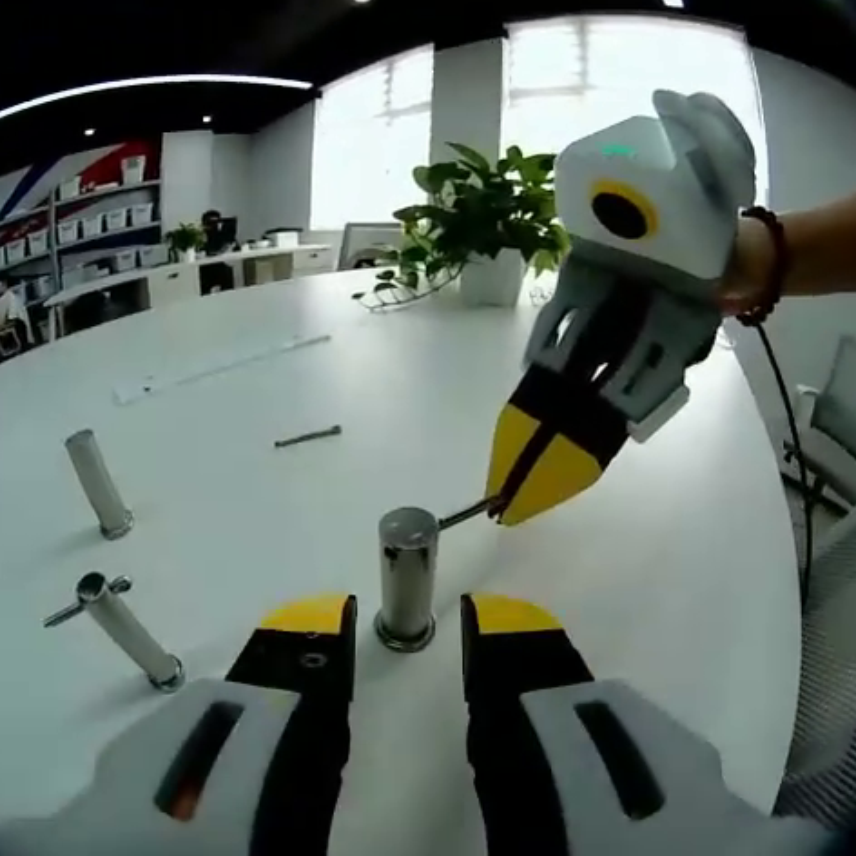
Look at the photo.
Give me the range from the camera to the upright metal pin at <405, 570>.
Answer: 12.0 centimetres
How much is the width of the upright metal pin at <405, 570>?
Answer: 1.8 centimetres
